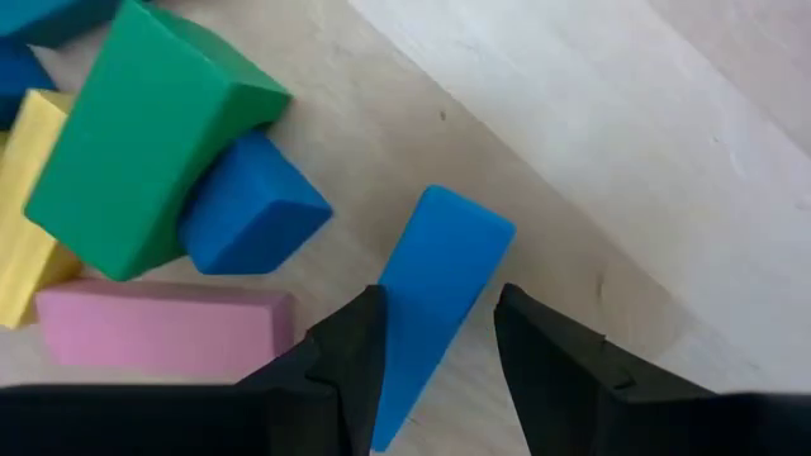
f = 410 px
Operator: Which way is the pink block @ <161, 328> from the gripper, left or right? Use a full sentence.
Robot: Aligning the TCP with the pink block @ <161, 328> requires a shift to the left.
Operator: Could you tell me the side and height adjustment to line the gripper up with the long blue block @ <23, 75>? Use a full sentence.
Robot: In its own frame, the gripper should go toward the long blue block @ <23, 75> by 11.7 centimetres left and 5.6 centimetres up.
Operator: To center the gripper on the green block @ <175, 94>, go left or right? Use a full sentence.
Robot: To bring the tool in line with the green block @ <175, 94>, nudge it left.
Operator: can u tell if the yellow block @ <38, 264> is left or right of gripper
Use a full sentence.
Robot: Horizontally, the yellow block @ <38, 264> is offset from the gripper to the left.
